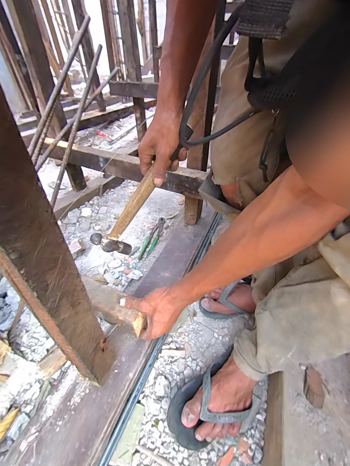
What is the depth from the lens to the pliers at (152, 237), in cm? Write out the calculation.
Opposite edges: (163, 217), (140, 260)
Physical span across the line of sight ≈ 18.6 cm
Span in pixels = √((163 − 140)² + (260 − 217)²) = 49 px
Focal length ≈ 210 px
Depth = focal length × physical span / span in pixels = 210 × 18.6 / 49 = 79.7 cm
